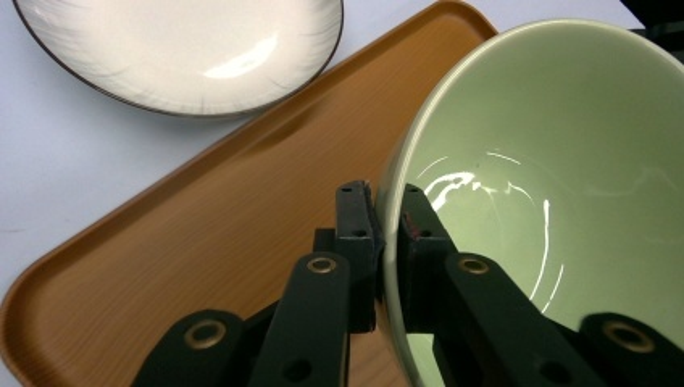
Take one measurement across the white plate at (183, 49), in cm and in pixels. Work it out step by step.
Physical span ≈ 14.6 cm
Opposite edges: (54, 58), (329, 58)
Apparent span = 329 - 54 = 275 px
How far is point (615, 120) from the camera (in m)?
0.141
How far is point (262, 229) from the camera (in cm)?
20.9
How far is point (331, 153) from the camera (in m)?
0.235
